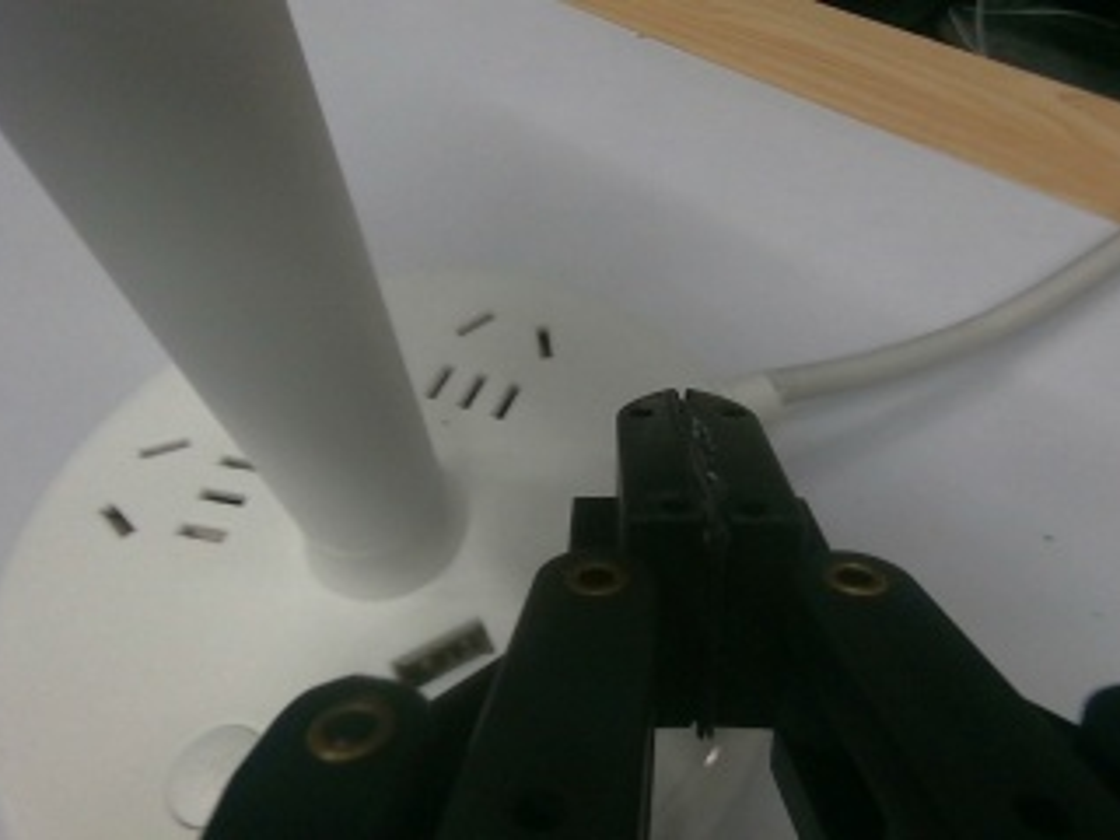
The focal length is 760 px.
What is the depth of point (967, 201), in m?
0.20
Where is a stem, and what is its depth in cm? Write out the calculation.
Position in the image: (239, 281)
Opposite edges: (138, 310), (339, 163)
Size in pixels = sqrt((339 - 138)^2 + (310 - 163)^2) = 249 px
Actual size ≈ 2.2 cm
Distance from the camera = focal length * actual size / size in pixels = 760 * 2.2 / 249 = 6.7 cm
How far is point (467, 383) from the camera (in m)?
0.13
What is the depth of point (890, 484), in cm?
15.1
